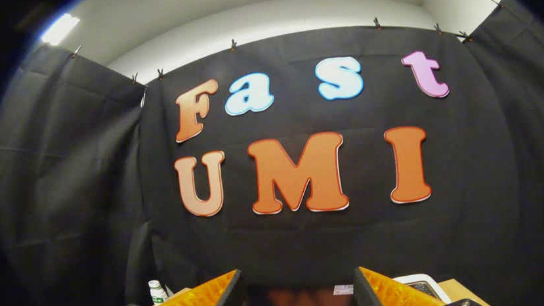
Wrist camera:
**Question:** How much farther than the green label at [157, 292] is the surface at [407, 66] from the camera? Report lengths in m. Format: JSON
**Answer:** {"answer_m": 0.314}

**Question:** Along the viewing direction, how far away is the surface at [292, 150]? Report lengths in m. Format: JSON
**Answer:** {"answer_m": 0.760}

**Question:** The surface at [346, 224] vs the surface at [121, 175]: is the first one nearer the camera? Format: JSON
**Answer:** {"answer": true}

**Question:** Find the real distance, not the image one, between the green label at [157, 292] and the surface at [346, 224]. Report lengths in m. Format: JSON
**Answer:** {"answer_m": 0.633}

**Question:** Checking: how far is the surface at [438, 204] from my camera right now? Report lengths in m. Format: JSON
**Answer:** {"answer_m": 0.550}

